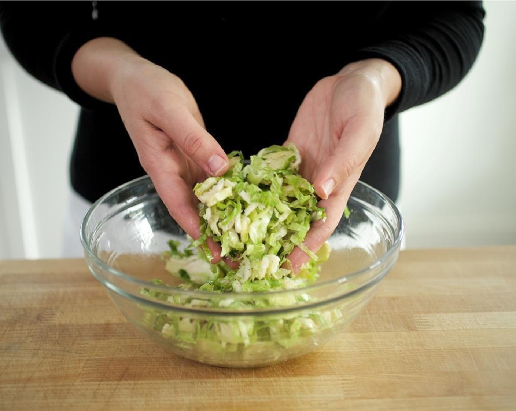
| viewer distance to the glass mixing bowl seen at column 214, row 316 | 24.0 in. |
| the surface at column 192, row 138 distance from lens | 26.9 in. |
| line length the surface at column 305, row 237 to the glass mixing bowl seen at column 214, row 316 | 5.3 in. |
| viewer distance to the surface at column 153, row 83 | 28.5 in. |
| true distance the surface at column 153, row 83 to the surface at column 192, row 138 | 2.9 in. |
